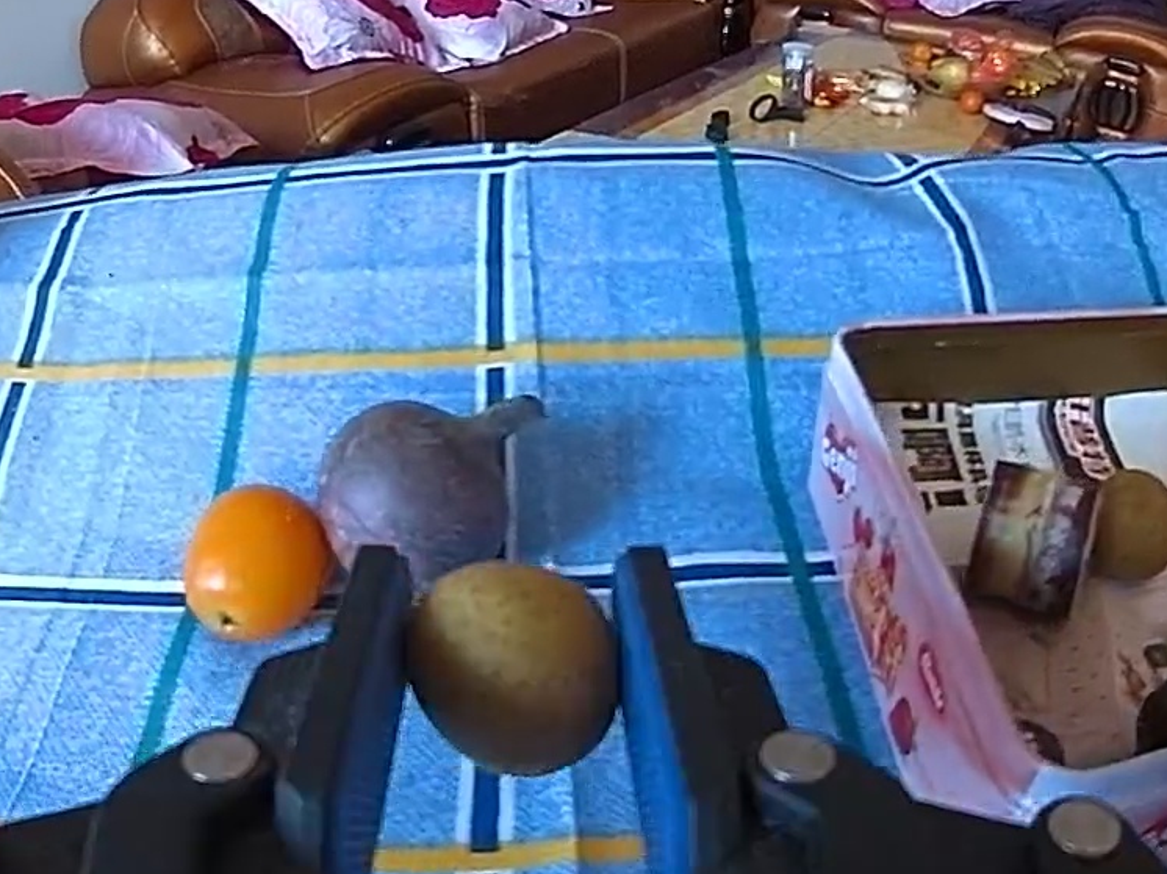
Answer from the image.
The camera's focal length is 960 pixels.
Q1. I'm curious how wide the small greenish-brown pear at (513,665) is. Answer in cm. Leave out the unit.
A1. 2.4

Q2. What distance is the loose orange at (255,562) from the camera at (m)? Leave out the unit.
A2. 0.212

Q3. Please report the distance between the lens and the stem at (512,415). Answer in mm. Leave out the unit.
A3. 228

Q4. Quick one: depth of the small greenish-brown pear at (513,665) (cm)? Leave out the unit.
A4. 10.2

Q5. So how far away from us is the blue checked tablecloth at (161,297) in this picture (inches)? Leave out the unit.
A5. 11.9

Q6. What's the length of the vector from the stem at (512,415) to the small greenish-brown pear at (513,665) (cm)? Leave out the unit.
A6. 12.7

